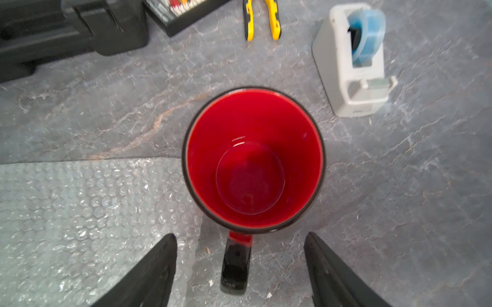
**Question:** If the right half of the photo were blacked out, could you still see the part of the bubble wrap near <86, 214>?
**Answer:** yes

**Question:** Pushed sideways the long way to the frame's border, which border does the bubble wrap near <86, 214> hit, left or right?
**Answer:** right

